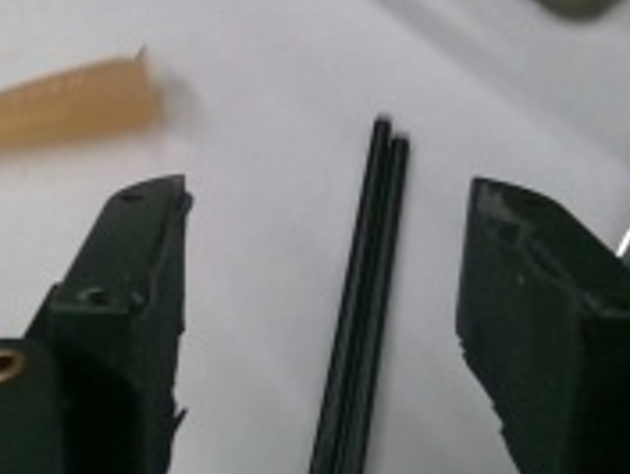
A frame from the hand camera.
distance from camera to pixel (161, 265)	80 mm
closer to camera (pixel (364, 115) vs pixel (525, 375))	pixel (525, 375)
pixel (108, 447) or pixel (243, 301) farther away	pixel (243, 301)
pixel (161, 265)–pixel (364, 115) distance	126 mm
